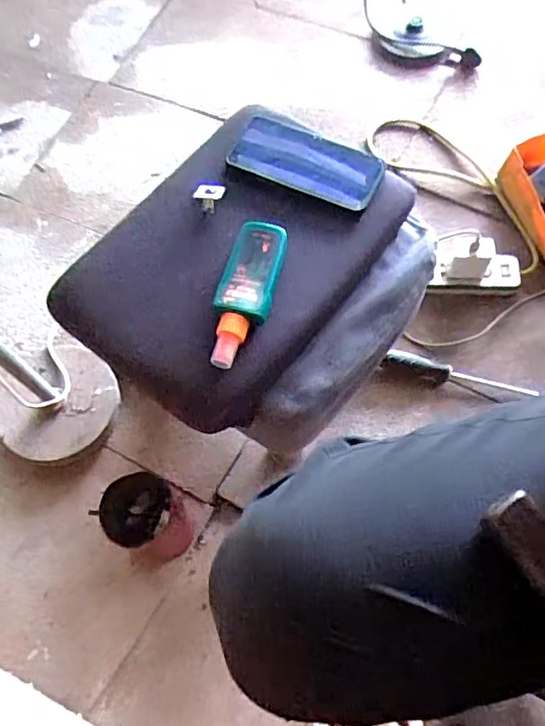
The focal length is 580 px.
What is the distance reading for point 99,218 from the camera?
95.0 centimetres

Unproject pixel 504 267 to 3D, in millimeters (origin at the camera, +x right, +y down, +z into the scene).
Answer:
(343, -142, 854)

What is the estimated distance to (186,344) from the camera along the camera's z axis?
0.573m

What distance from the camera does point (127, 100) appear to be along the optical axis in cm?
102.4

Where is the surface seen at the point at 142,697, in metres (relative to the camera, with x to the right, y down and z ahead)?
(-0.151, 0.388, 0.671)

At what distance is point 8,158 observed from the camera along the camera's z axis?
39.70 inches

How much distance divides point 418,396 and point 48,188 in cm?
69.6

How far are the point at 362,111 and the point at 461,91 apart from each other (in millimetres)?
181

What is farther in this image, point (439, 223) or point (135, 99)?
point (135, 99)

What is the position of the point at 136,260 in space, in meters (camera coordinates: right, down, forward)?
(-0.136, -0.103, 0.577)

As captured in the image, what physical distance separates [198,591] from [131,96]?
0.828 meters

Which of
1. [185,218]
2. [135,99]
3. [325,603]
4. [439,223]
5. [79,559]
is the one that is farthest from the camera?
[135,99]

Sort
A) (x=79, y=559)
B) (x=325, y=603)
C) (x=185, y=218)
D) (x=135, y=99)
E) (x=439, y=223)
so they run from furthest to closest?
(x=135, y=99)
(x=439, y=223)
(x=79, y=559)
(x=185, y=218)
(x=325, y=603)

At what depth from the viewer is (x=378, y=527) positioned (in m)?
0.322

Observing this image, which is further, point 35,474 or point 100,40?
point 100,40

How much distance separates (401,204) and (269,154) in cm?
15.2

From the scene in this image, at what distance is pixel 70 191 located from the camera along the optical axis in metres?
0.973

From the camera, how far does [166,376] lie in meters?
0.555

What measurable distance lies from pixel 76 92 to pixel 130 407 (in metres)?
0.625

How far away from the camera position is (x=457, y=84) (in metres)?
1.050

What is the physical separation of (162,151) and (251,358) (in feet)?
1.929

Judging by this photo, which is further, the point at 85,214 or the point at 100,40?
the point at 100,40

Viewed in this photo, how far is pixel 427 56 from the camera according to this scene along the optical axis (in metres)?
1.050
